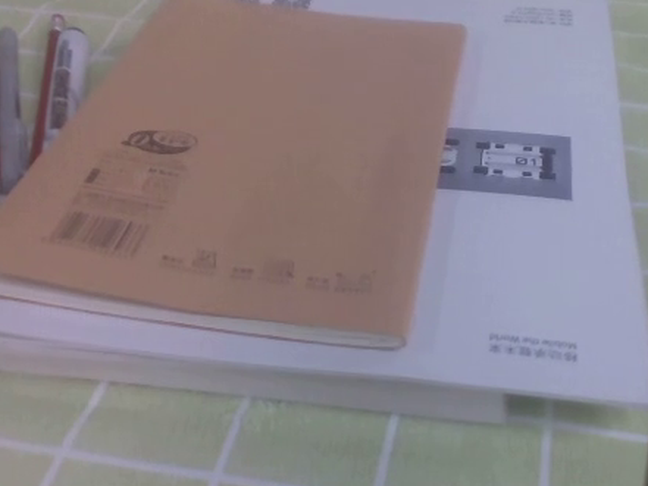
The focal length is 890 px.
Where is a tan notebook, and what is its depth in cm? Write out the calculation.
Position in the image: (241, 182)
Edges: (57, 138), (434, 190)
Size in the image = sqrt((434 - 57)^2 + (190 - 138)^2) = 381 px
Physical size ≈ 14.1 cm
Distance = focal length * physical size / size in the image = 890 * 14.1 / 381 = 32.9 cm
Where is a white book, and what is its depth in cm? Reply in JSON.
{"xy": [532, 309], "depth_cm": 28.7}
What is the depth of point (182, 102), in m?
0.36
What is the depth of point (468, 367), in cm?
26.8
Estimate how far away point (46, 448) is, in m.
0.27
